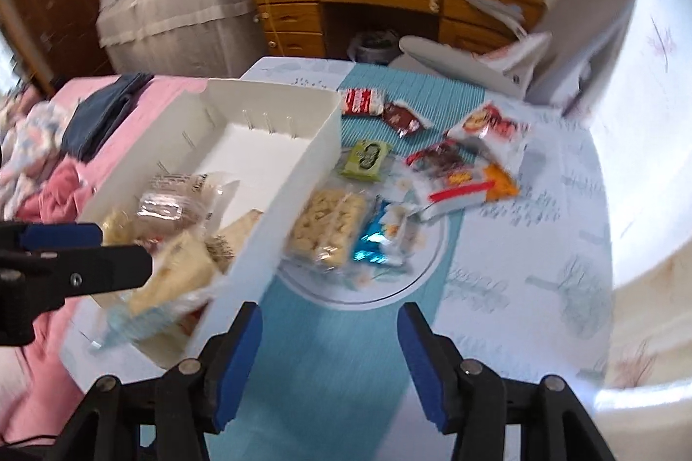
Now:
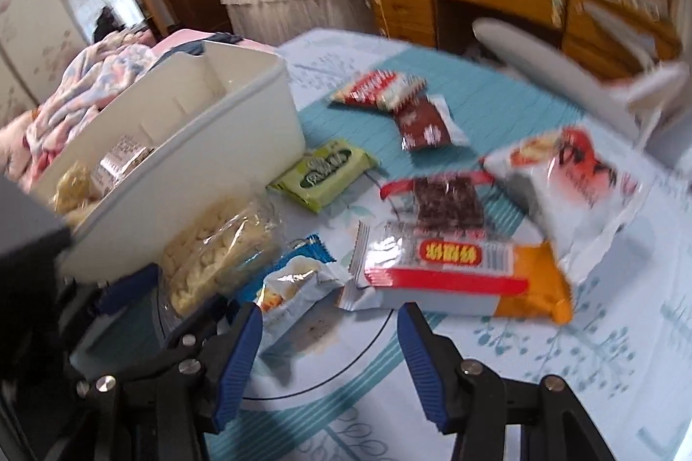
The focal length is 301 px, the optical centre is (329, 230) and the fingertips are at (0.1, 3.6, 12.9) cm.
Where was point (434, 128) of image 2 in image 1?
[414, 121]
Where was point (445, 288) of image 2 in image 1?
[463, 194]
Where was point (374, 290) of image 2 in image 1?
[434, 206]
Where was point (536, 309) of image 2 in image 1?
[501, 193]
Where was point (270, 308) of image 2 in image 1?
[394, 234]
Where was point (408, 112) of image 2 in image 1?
[392, 114]
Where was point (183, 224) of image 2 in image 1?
[300, 213]
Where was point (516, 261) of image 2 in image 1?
[485, 174]
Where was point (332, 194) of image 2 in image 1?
[379, 170]
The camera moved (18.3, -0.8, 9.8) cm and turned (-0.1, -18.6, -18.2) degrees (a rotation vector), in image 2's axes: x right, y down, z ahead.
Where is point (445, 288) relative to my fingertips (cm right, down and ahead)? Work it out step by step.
Same point in image 1: (463, 194)
Lens distortion: too large to triangulate
Depth by eye ≈ 14.2 cm
Right of the camera ≈ 5.9 cm
Down from the camera ≈ 2.9 cm
Offset = (right, down, depth) - fingertips = (5.9, 2.9, 14.2) - (0.1, 3.6, 12.9) = (5.8, -0.7, 1.3) cm
Would the fingertips close on that exact spot? no
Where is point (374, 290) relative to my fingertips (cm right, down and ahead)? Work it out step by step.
Same point in image 1: (434, 206)
Lens distortion: small
With the camera's turn undone = (434, 206) rotated by (0.1, 18.6, 18.2) degrees = (564, 259)
Disparity in x = 564 - 374 = 190 px
Pixels from centre = 564 - 329 = 235 px
Depth = (focal length × move right - pixels from centre × move ahead) / disparity = (301 × 18.3 - 235 × 9.8) / 190 = (5508.3 - 2303) / 190 = 3205.3 / 190 = 16.9 cm
Right of the camera = (x - centre x) × depth / focal length = (374 - 329) × 16.9 / 301 = 2.5 cm
Down from the camera = (y - centre y) × depth / focal length = (290 - 230) × 16.9 / 301 = 3.4 cm
Offset = (right, down, depth) - fingertips = (2.5, 3.4, 16.9) - (0.1, 3.6, 12.9) = (2.4, -0.2, 4.0) cm
Would the fingertips close on that exact spot? no
